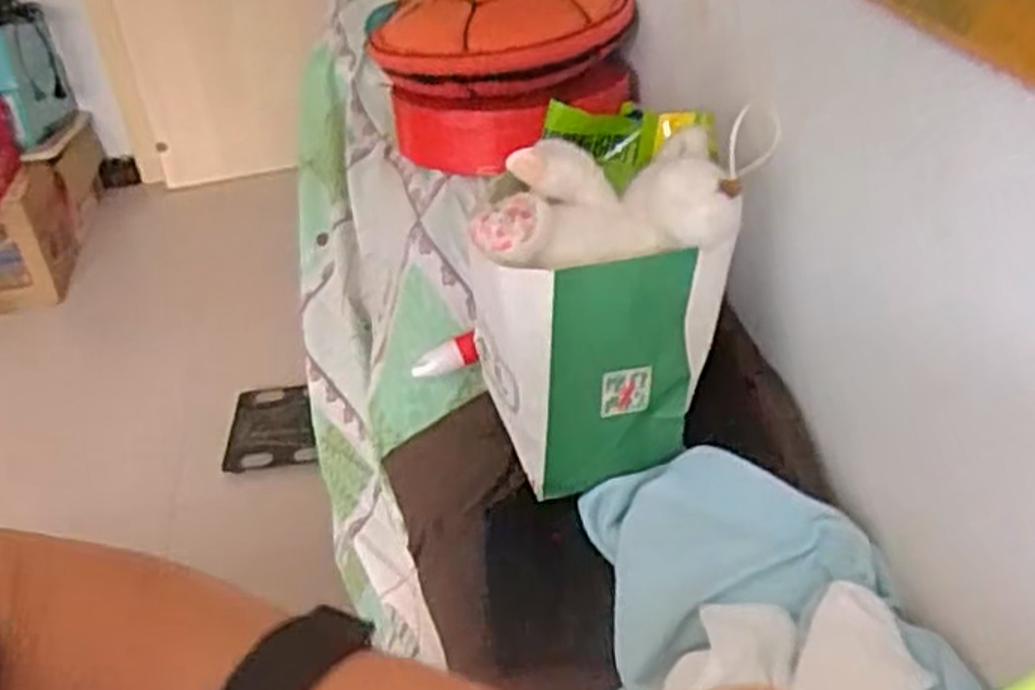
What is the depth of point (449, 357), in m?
0.986
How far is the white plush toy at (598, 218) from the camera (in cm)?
78.0
